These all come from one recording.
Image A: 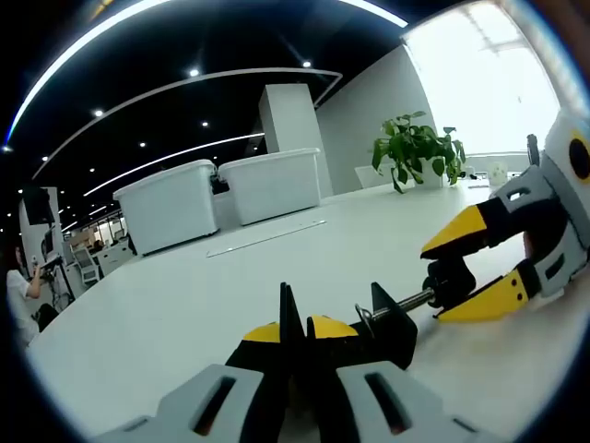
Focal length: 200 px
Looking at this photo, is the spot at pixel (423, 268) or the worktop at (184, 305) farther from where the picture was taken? The worktop at (184, 305) is farther.
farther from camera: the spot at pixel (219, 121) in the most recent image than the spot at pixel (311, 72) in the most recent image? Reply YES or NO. YES.
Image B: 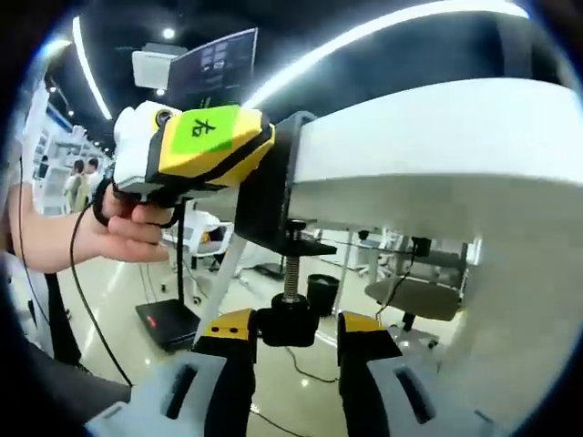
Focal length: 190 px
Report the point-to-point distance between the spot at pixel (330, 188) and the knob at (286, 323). 7 cm
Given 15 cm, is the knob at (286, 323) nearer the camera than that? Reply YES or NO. YES.
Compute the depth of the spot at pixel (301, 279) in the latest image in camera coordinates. It's about 209 cm away.
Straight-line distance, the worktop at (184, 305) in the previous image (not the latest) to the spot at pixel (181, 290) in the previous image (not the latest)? Just about 6 cm.
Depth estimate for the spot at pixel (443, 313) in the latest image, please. That's 58 cm.
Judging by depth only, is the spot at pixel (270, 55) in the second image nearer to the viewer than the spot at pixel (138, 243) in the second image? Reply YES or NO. NO.
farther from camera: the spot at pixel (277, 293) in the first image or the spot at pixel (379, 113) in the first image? The spot at pixel (379, 113) in the first image, by depth.
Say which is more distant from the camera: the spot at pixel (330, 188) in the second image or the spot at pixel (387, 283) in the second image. I'd go with the spot at pixel (387, 283) in the second image.
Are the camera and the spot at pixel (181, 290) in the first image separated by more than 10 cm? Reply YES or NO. YES.
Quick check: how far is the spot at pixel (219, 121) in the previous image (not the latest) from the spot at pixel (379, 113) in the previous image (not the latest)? About 343 cm, straight-line.
